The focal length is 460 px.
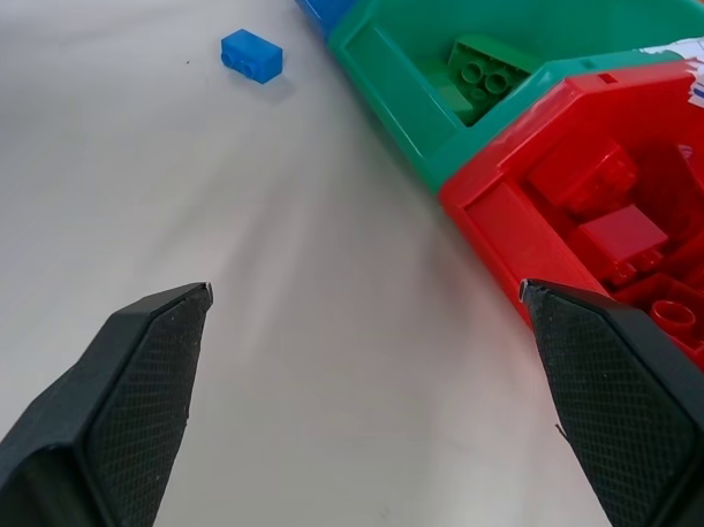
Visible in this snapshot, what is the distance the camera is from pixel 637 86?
170mm

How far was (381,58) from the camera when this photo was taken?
0.215 metres

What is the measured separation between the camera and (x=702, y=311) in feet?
0.523

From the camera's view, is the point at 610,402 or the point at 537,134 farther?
the point at 537,134

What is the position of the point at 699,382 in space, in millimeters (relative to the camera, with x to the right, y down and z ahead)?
(47, 16, 61)

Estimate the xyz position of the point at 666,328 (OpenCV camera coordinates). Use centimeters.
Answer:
(10.7, 2.2, 15.4)

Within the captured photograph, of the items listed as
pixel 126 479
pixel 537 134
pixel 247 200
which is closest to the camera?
pixel 126 479

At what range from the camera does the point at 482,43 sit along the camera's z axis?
0.799 ft

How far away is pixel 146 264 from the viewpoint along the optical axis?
0.182 meters

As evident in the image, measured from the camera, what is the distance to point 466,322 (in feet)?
0.635

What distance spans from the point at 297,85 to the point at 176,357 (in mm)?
217

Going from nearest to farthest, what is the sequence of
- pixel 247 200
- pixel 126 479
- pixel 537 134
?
pixel 126 479 → pixel 537 134 → pixel 247 200

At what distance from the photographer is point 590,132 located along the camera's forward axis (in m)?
0.167

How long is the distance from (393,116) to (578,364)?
155 mm

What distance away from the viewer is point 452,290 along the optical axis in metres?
0.202

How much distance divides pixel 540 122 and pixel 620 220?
4.7 cm

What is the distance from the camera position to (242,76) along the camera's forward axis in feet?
0.842

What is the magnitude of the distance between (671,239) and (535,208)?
66mm

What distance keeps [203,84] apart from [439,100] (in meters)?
0.133

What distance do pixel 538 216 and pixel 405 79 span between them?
9.0 centimetres

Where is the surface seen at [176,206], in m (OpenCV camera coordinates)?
(-0.078, -0.026, 0.201)

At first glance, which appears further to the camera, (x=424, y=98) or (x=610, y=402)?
(x=424, y=98)
